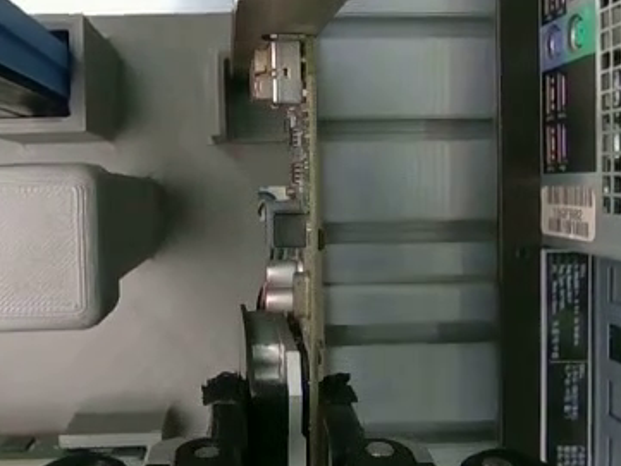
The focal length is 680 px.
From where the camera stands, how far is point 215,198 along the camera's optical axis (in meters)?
0.255

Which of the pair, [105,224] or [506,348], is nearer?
[105,224]

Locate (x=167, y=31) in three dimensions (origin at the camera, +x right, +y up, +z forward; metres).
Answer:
(-0.054, 0.076, 0.250)

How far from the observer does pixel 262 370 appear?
14.5 centimetres

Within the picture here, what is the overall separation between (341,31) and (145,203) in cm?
10.3

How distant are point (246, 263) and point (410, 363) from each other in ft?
0.248

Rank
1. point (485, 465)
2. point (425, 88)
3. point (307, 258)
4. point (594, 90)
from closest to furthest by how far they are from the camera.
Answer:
point (485, 465), point (307, 258), point (594, 90), point (425, 88)

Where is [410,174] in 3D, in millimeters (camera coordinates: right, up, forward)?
(38, 23, 266)

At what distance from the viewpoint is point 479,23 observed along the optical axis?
264 millimetres

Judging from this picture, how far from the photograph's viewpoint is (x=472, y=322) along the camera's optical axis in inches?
10.73

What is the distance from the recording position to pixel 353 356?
10.63 inches

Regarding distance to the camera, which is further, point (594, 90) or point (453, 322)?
point (453, 322)

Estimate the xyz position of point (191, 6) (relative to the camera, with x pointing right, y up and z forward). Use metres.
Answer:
(-0.046, 0.088, 0.254)

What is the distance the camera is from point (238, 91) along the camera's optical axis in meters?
0.241

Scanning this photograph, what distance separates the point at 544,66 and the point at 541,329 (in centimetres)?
9.6

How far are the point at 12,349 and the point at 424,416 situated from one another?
160 mm

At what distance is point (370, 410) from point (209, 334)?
2.77 inches

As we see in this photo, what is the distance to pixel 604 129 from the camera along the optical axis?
212 mm

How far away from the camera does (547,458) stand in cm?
26.2

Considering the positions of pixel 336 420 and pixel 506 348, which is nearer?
pixel 336 420

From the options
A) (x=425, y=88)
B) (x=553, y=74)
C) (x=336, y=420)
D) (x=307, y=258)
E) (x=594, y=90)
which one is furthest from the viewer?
(x=425, y=88)

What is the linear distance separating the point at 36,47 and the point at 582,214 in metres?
0.175

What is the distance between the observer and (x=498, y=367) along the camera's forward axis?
10.33 inches
